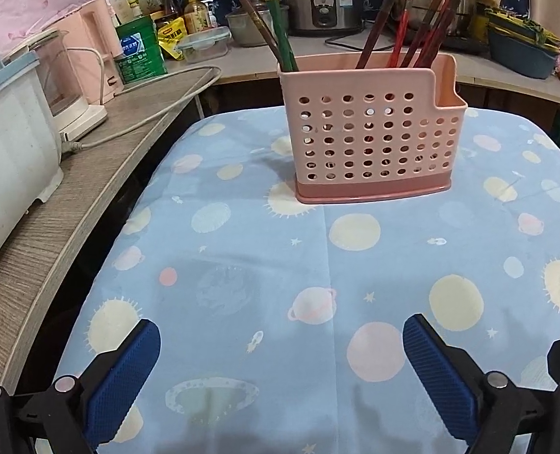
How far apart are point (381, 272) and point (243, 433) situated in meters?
0.174

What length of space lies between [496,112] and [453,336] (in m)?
0.473

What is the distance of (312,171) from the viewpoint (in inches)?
11.81

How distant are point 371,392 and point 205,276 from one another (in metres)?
0.180

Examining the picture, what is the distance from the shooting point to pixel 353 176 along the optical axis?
300mm

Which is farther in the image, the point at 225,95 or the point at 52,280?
the point at 225,95

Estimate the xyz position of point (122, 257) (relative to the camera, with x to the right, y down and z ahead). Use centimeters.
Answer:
(-17.9, 3.4, 30.9)

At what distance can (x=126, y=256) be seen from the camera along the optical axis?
31.0 centimetres

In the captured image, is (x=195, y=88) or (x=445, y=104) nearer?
(x=445, y=104)

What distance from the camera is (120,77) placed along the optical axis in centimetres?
61.2

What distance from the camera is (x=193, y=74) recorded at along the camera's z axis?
0.554m

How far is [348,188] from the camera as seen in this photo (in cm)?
31.1

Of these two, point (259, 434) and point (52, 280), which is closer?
point (259, 434)

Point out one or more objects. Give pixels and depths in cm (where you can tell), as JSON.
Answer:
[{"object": "pink kettle", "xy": [96, 45]}, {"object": "pink perforated utensil basket", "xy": [371, 138], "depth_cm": 26.7}, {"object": "blue planet-print tablecloth", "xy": [258, 266], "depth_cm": 27.9}, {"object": "wooden counter", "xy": [47, 231], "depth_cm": 26.8}]

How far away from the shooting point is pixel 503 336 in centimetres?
18.7

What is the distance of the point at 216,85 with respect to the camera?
0.626 metres

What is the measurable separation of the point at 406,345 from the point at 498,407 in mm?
55

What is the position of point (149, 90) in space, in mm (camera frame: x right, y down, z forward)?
(-270, -284, 538)
